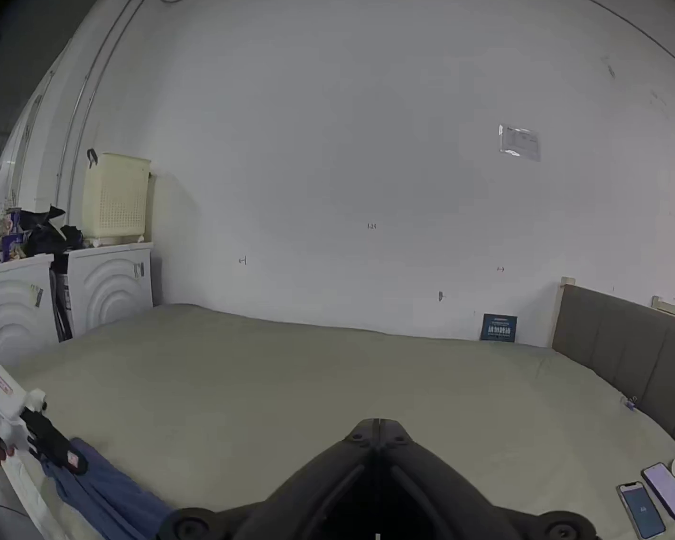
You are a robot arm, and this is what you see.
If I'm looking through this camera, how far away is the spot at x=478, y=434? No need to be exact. About 43 cm.
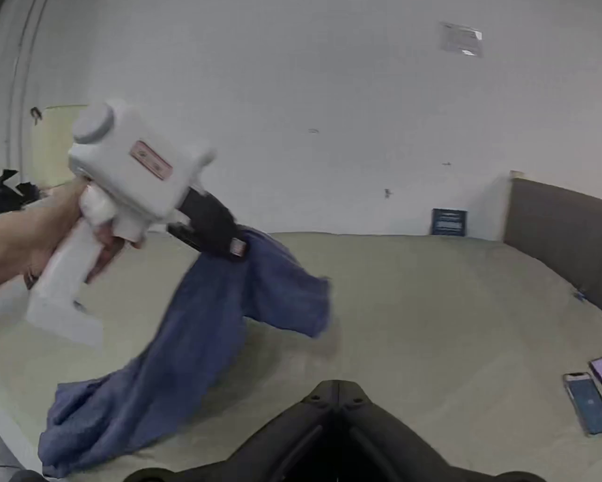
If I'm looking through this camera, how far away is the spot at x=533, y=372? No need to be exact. About 30 cm.
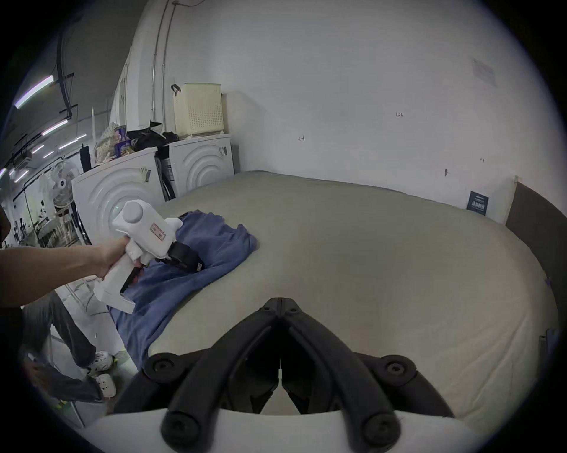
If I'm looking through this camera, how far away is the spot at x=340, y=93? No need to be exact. About 78 cm.
